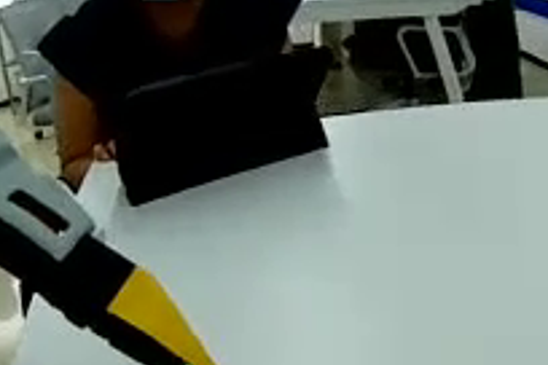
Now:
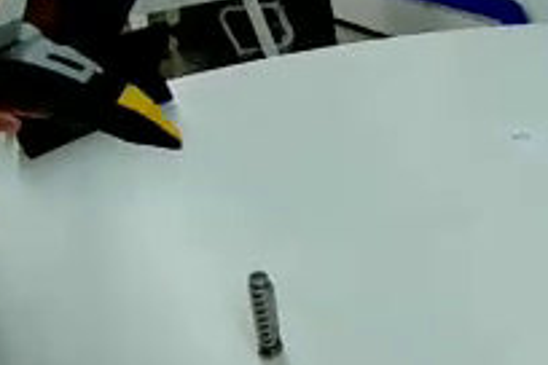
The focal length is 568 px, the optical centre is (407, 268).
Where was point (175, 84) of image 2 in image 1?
[331, 124]
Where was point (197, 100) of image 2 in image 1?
[355, 149]
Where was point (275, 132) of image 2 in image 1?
[462, 231]
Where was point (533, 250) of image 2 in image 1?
out of view
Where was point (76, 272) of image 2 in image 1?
out of view
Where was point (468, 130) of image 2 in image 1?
out of view
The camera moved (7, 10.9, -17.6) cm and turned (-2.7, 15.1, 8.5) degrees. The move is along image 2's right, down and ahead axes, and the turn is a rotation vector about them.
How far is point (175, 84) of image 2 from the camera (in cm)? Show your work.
In image 1: (331, 124)
Lens distortion: too large to triangulate
Estimated depth ≈ 80.3 cm
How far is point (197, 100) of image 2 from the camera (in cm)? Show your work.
In image 1: (355, 149)
Lens distortion: too large to triangulate
Estimated depth ≈ 73.6 cm
